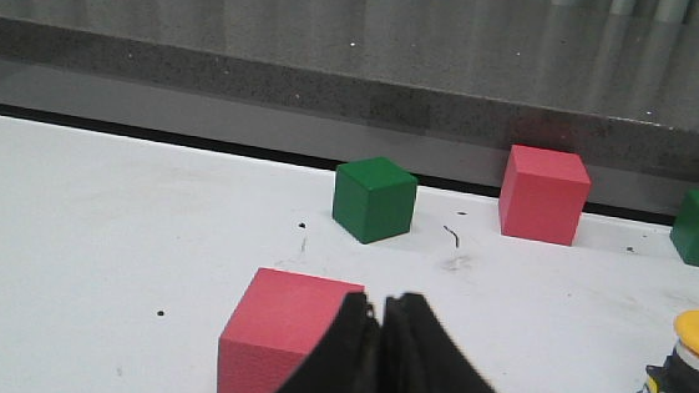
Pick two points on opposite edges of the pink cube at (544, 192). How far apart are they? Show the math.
True size ≈ 8.1 cm
Opposite edges: (537, 240), (551, 150)
Size in pixels = √((551 − 537)² + (240 − 150)²) = 91 px
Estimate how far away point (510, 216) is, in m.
0.51
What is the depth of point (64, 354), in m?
0.34
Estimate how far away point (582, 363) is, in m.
0.39
